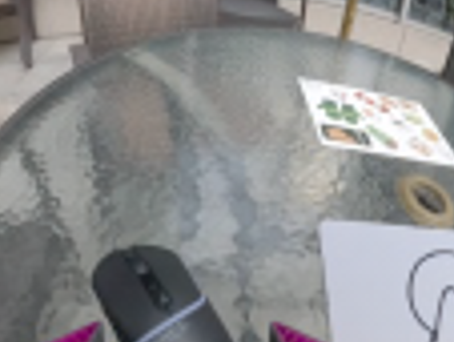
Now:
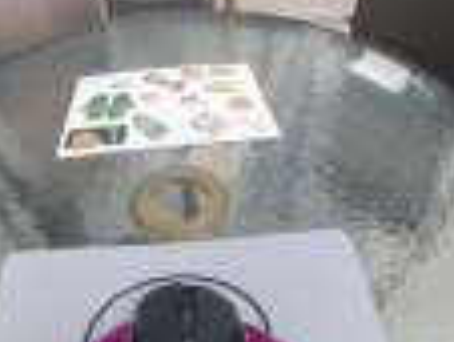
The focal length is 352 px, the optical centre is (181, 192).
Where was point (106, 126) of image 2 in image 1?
[350, 128]
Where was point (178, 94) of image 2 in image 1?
[388, 116]
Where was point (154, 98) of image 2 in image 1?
[373, 115]
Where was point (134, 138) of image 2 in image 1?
[377, 144]
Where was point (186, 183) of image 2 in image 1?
[428, 187]
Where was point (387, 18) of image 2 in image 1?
out of view
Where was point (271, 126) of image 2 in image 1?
out of view
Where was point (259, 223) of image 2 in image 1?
out of view
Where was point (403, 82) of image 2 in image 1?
out of view
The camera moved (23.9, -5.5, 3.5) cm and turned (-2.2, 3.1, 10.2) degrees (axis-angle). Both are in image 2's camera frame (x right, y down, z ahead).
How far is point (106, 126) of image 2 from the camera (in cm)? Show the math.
Same point in image 1: (350, 128)
Lens distortion: too large to triangulate
Estimated depth ≈ 35.2 cm
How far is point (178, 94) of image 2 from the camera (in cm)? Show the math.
Same point in image 1: (388, 116)
Lens distortion: too large to triangulate
Estimated depth ≈ 38.6 cm
